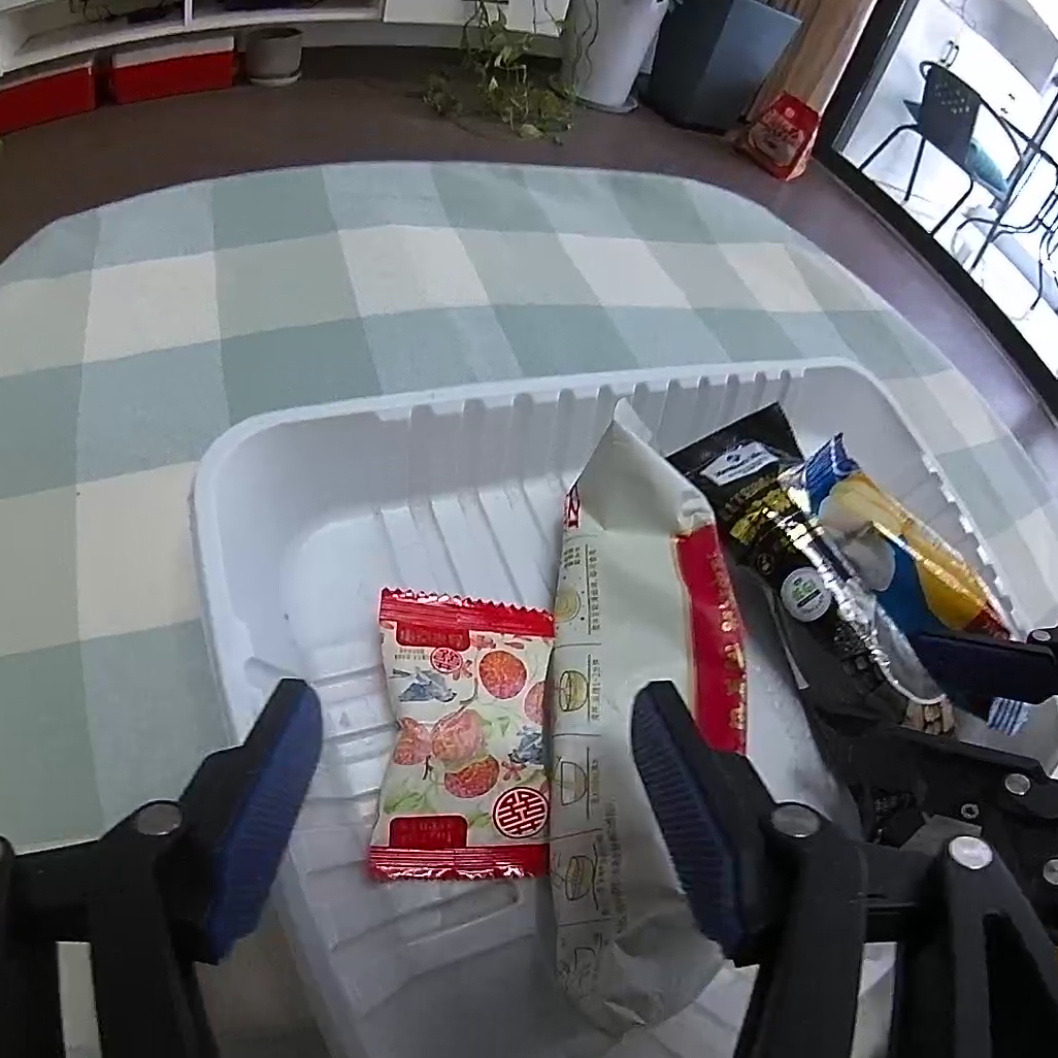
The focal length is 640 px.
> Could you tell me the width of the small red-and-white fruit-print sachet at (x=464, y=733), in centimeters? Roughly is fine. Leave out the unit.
4
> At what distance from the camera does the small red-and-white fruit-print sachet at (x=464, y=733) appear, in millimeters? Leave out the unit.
147
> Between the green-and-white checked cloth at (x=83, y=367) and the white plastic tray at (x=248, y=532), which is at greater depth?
green-and-white checked cloth
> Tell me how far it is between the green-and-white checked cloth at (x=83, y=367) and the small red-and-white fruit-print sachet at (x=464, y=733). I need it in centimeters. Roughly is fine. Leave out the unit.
19
